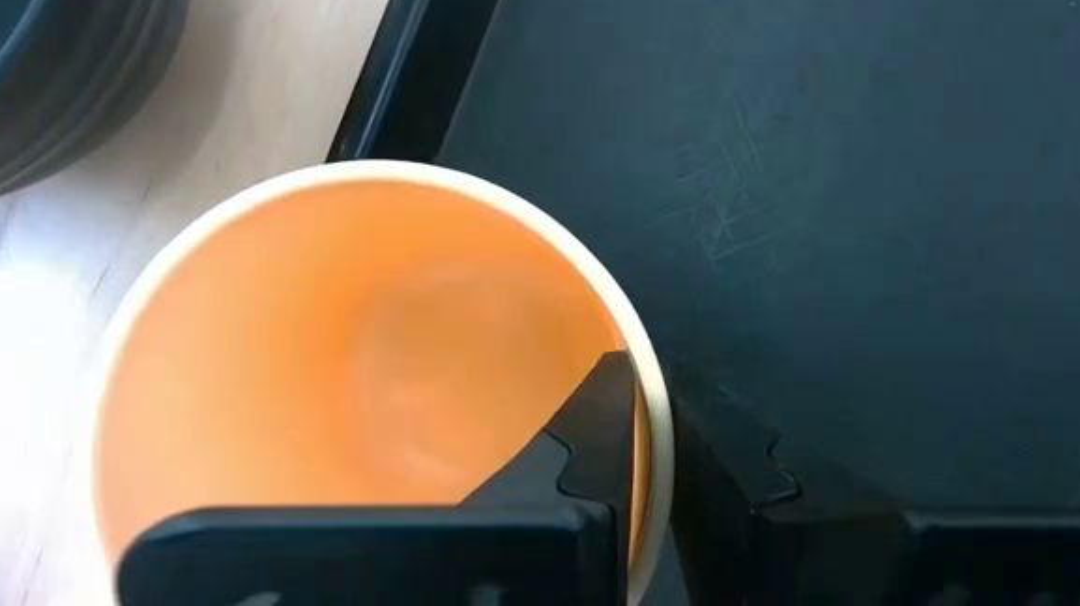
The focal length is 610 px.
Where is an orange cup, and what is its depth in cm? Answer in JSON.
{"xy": [365, 326], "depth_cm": 13.8}
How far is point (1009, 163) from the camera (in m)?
0.20
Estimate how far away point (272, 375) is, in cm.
12.5
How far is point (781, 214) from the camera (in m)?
0.20
